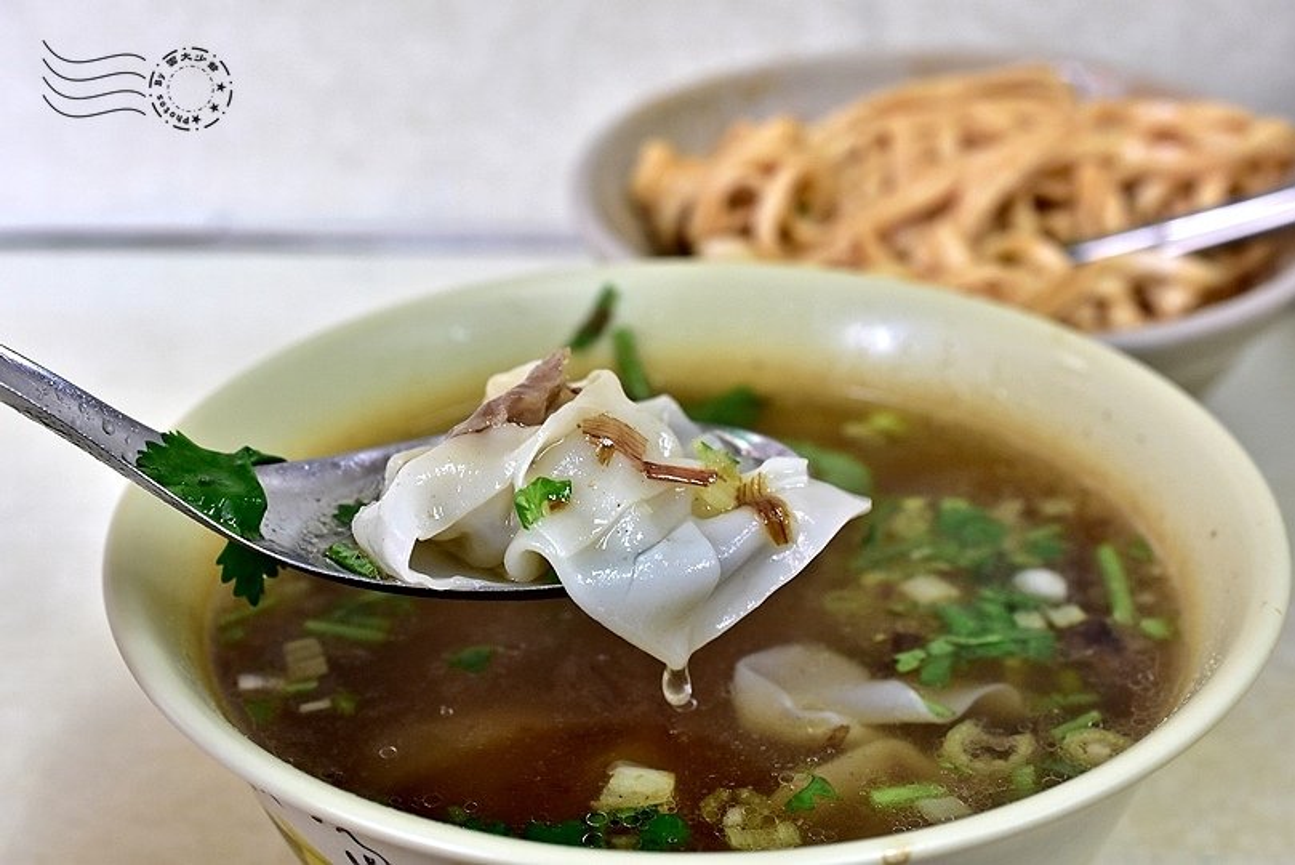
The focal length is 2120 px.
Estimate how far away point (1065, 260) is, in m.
0.398
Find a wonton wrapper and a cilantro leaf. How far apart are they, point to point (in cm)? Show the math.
Wonton wrapper: at (602, 521), depth ≈ 27.7 cm
Cilantro leaf: at (218, 500), depth ≈ 27.2 cm
Difference across the image ≈ 4.9 cm
Depth difference = 27.7 - 27.2 = 0.5 cm
Total distance = √(difference across the image² + depth difference²) = √(4.9² + 0.5²) = 4.9 cm
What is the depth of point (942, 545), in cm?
32.4
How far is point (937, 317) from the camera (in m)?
0.349
